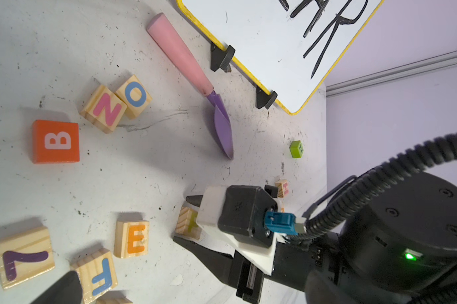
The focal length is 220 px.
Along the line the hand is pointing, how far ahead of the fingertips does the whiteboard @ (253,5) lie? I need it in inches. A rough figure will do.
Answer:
12 in along the approach axis.
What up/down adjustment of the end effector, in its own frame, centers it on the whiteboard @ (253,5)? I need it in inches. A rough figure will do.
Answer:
It's 5 in up.
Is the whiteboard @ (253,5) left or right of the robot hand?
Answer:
The whiteboard @ (253,5)? right.
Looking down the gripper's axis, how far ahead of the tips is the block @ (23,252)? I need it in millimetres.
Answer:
46 mm more.
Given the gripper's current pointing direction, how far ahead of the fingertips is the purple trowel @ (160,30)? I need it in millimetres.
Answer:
Something like 219 mm.
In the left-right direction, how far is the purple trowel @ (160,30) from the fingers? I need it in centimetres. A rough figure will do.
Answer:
Around 4 cm left.
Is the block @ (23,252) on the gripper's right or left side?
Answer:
Easy: left.
